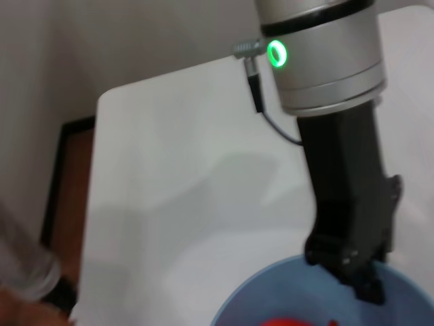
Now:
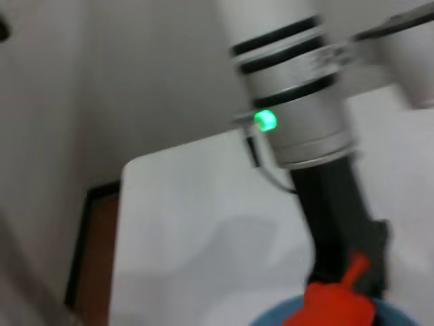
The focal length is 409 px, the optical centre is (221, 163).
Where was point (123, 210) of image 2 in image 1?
[98, 145]
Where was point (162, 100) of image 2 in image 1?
[140, 30]
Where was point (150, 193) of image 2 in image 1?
[126, 128]
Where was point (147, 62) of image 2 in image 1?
out of view
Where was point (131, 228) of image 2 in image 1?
[105, 164]
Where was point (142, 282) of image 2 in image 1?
[117, 219]
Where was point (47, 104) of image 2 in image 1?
[15, 30]
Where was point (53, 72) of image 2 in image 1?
out of view
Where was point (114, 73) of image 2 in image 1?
out of view
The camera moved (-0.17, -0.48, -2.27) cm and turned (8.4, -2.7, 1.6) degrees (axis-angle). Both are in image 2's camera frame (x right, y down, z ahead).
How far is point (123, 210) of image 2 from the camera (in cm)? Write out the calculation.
Match in image 1: (98, 145)
Lens distortion: small
Corrected for the turn = (98, 145) rotated by (-8.4, 2.7, -1.6) degrees = (119, 208)
Shift in x = 119 − 123 = -4 px, too small to triangulate
Depth ≈ 61.5 cm
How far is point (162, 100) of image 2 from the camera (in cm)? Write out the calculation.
Match in image 1: (140, 30)
Lens distortion: small
Corrected for the turn = (140, 30) rotated by (-8.4, 2.7, -1.6) degrees = (160, 96)
Shift in y = 96 − 100 = -4 px, too small to triangulate
Depth ≈ 126.7 cm
